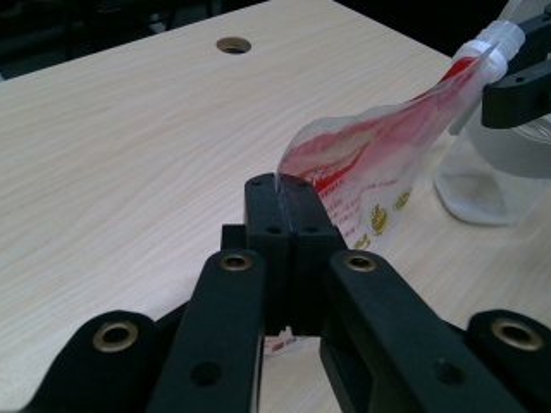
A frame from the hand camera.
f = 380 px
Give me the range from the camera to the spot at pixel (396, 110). 12.9 centimeters
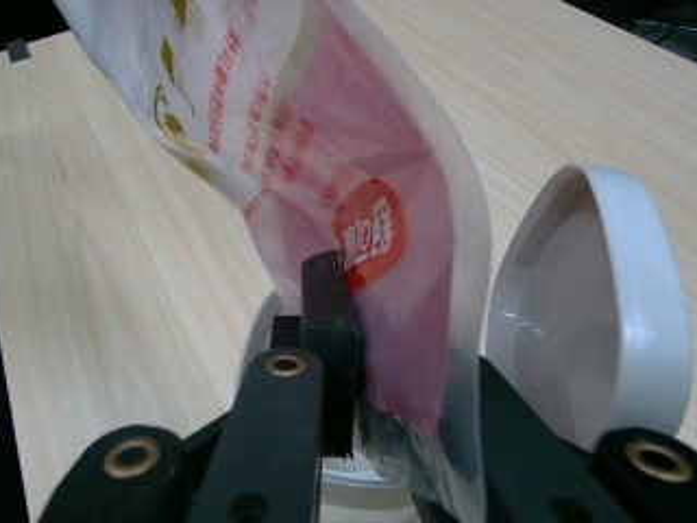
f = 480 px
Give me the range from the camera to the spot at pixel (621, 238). 9.9 centimeters
